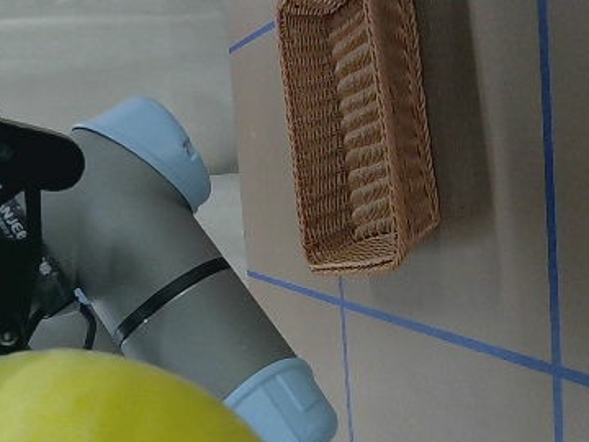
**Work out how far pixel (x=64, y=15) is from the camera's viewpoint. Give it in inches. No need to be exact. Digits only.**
73

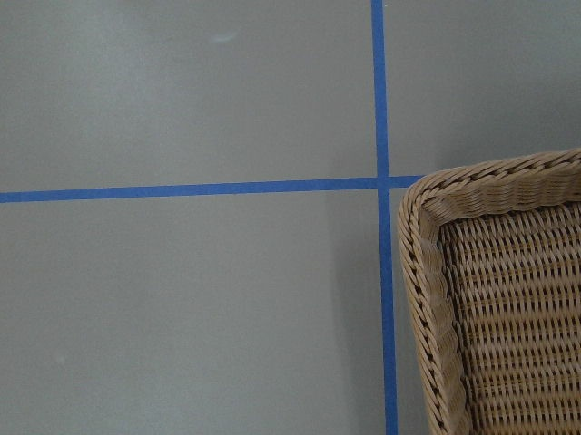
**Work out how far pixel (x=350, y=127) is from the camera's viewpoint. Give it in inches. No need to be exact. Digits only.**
15

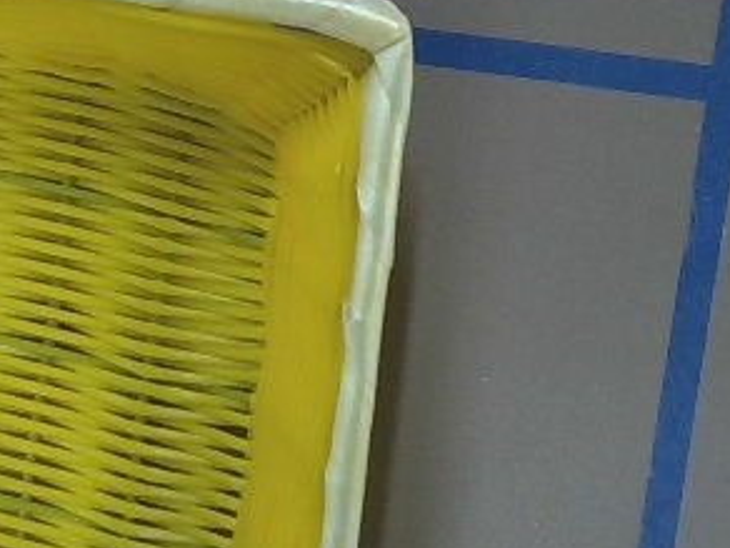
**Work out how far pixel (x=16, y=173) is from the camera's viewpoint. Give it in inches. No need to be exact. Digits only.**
13

